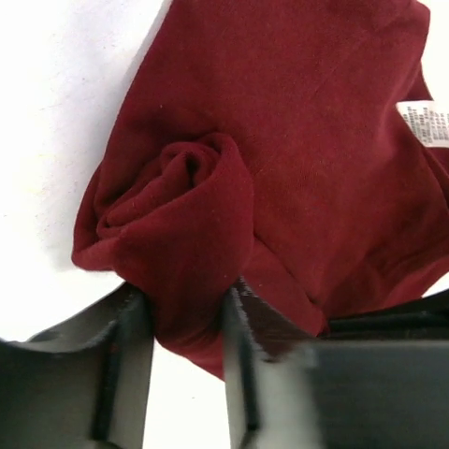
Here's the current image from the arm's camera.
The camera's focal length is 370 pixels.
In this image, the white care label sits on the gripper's right.
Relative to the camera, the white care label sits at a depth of 185 mm.
